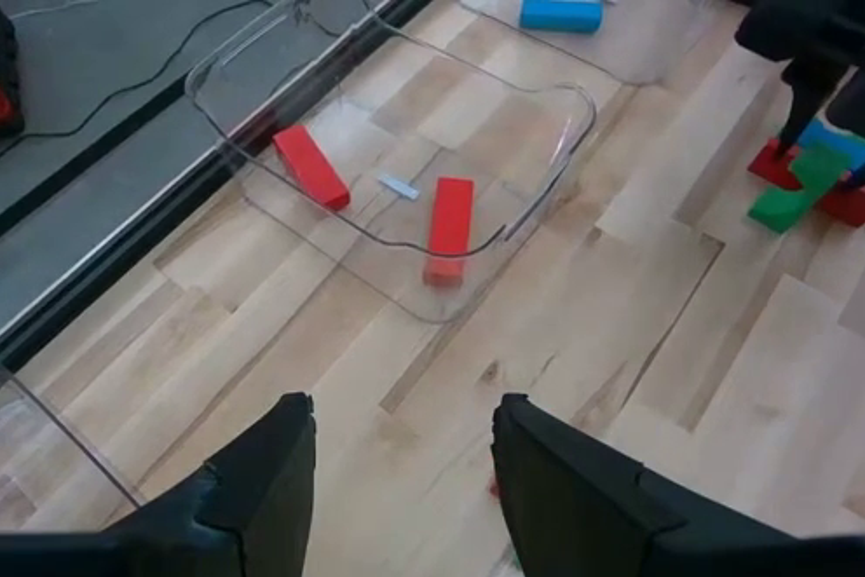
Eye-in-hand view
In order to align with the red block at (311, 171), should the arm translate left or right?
Left.

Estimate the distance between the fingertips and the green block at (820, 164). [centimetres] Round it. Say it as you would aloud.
Forty-four centimetres.

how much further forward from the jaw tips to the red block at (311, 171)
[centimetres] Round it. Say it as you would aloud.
Thirty-eight centimetres.

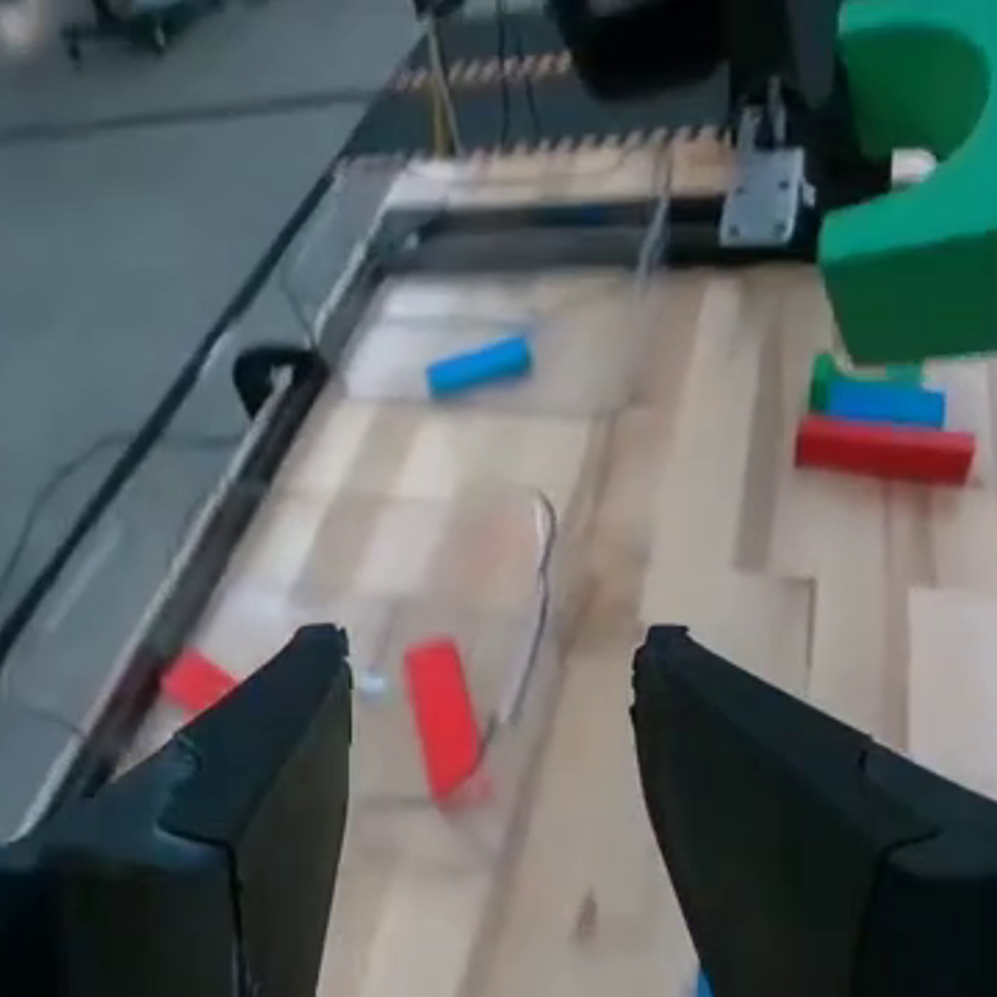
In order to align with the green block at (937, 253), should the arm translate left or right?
Right.

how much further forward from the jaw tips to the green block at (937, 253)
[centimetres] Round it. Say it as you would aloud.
Three centimetres.

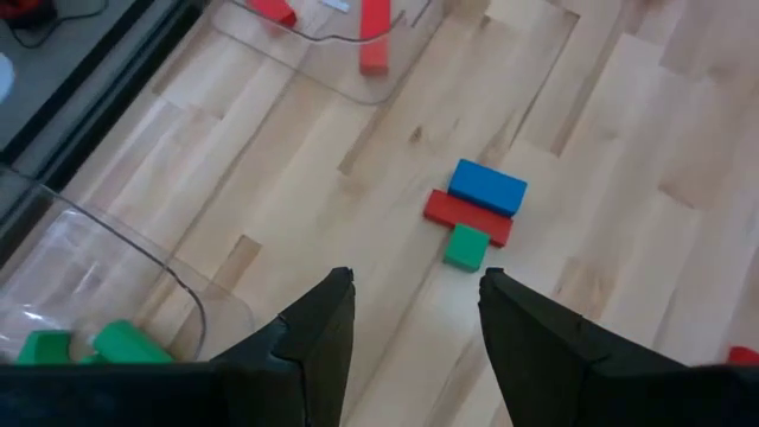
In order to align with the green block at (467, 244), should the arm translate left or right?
Right.

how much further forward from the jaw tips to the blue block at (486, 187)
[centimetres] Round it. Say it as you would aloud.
Twenty-one centimetres.

